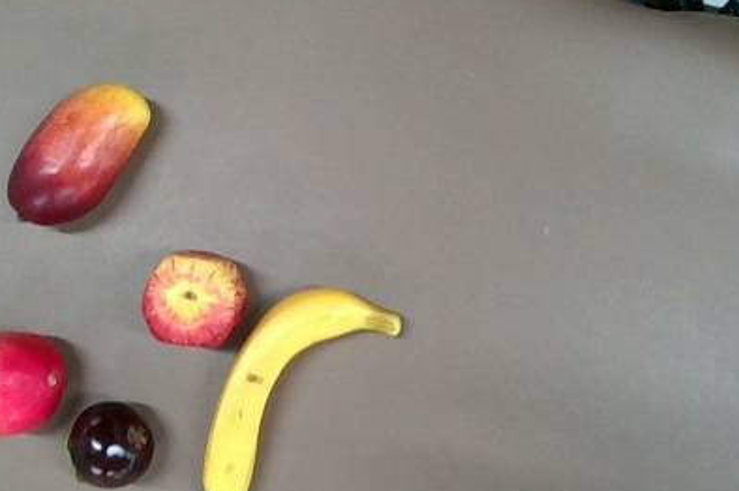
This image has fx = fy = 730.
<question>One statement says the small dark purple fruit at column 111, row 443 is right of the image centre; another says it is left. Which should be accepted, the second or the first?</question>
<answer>the second</answer>
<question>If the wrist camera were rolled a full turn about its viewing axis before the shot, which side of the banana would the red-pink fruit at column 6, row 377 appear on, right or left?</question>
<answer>left</answer>
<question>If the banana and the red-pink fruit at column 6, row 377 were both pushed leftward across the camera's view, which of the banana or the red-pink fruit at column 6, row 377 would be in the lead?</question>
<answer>the red-pink fruit</answer>
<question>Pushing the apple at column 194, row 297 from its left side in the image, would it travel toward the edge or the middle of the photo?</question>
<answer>the middle</answer>
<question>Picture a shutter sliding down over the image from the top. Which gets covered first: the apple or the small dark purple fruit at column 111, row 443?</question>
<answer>the apple</answer>
